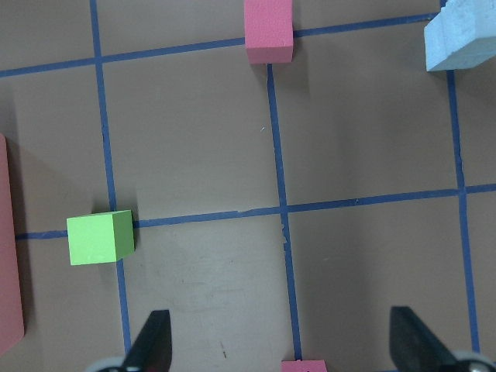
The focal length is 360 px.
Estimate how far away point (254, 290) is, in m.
0.50
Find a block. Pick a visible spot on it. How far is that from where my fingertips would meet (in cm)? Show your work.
Where the fingertips would meet: pixel (277, 316), depth ≈ 16.0 cm
Block: pixel (267, 17), depth ≈ 43.6 cm
Ahead = object depth - fingertip depth = 43.6 - 16.0 = 27.6 cm
Right of the fingertips ≈ 0.9 cm
Down from the fingertips ≈ -26.4 cm
Total distance = √(ahead² + right² + down²) = √(27.6² + 0.9² + (-26.4)²) = 38.2 cm
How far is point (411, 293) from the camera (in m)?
0.49
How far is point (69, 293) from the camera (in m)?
0.52
